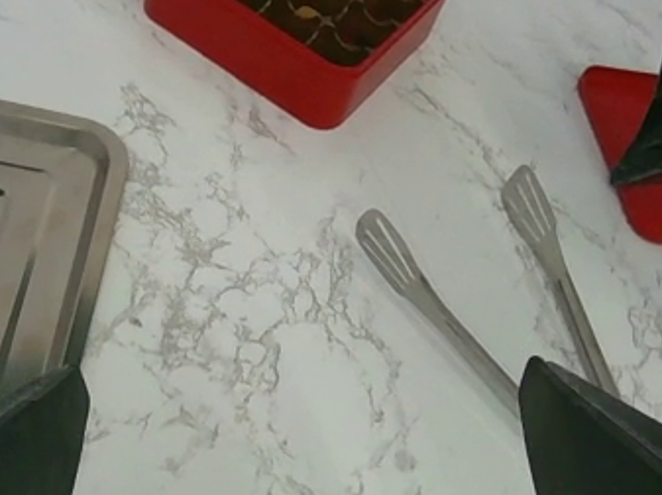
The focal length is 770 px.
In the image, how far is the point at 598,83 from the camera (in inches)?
26.98

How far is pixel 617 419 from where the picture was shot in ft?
0.361

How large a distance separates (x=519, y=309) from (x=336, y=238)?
13.5 centimetres

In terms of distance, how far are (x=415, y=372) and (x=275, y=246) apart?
12.1cm

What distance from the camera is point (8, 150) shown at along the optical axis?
1.602 feet

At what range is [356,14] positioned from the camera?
0.595m

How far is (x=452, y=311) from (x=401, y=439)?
10.2 centimetres

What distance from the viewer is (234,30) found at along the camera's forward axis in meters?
0.548

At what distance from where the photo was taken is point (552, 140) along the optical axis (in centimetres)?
64.1

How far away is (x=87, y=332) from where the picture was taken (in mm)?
433

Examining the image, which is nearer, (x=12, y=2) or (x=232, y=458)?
(x=232, y=458)

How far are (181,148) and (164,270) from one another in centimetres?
10.0

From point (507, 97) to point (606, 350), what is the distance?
9.30 inches

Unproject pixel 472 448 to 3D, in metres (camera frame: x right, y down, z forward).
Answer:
(0.085, 0.122, 0.461)

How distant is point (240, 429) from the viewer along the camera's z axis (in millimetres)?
428

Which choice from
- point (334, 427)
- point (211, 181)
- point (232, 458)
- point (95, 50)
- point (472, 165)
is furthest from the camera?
point (472, 165)

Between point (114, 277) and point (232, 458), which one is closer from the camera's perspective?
point (232, 458)

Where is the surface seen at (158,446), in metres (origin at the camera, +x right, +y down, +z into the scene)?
(-0.094, 0.108, 0.409)

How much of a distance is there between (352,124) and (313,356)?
20.1 centimetres

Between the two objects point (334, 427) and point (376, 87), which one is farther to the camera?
point (376, 87)

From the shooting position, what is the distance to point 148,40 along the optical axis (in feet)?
1.900

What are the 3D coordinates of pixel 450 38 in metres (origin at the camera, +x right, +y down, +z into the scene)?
(0.103, -0.181, 0.681)

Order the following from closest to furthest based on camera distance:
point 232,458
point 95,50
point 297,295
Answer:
point 232,458
point 297,295
point 95,50
